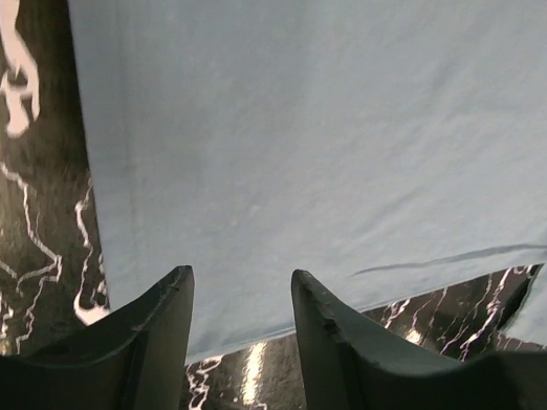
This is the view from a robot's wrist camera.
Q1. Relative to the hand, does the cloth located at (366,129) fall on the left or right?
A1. right

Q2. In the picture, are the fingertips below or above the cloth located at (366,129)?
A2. below

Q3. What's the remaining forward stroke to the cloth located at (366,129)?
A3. 10.6 cm

